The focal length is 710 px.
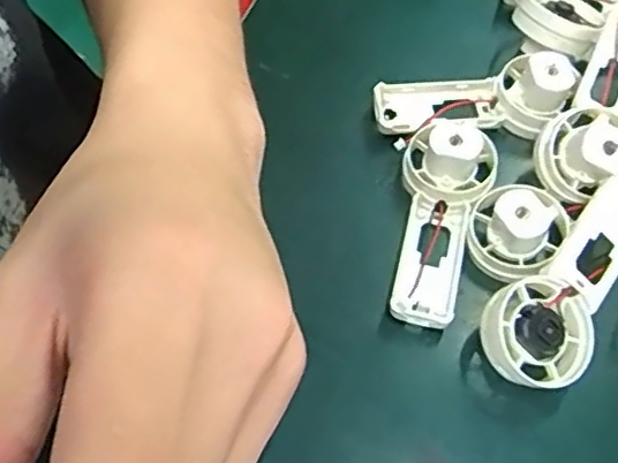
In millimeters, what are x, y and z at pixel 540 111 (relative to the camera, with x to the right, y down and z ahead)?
(103, -54, 318)

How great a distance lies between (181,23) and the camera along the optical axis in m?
0.23

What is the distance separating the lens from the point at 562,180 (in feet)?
0.96

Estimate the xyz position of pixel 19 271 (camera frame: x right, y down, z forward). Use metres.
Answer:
(-0.066, 0.009, 0.158)

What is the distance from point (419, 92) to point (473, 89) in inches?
0.98

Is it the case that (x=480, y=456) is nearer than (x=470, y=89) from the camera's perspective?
Yes

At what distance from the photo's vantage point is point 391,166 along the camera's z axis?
12.53 inches

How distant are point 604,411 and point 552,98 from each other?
0.14m

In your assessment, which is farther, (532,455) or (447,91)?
(447,91)

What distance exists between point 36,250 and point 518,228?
185 millimetres

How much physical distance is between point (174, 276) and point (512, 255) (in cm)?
18.9

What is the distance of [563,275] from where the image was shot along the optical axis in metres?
0.26

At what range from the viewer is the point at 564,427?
0.27 meters

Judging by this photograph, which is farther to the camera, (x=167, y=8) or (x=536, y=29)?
(x=536, y=29)

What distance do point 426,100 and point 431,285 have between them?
0.300 ft

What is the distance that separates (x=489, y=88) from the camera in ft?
1.07

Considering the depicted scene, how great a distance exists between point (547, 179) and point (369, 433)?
4.97 inches

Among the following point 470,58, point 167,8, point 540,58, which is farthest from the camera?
point 470,58

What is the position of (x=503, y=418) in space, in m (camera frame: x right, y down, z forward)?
(0.074, 0.071, 0.271)

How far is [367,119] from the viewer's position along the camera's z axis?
32.9cm

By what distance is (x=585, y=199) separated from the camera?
0.29 meters

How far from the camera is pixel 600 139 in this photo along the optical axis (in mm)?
280

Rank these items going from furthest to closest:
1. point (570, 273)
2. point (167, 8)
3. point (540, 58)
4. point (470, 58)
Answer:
point (470, 58) → point (540, 58) → point (570, 273) → point (167, 8)
